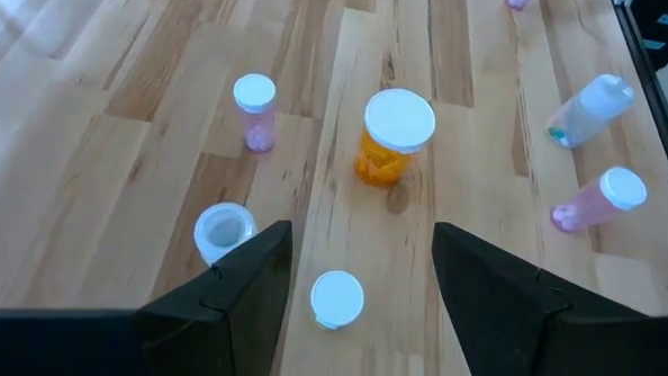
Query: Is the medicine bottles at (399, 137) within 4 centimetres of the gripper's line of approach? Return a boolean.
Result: true
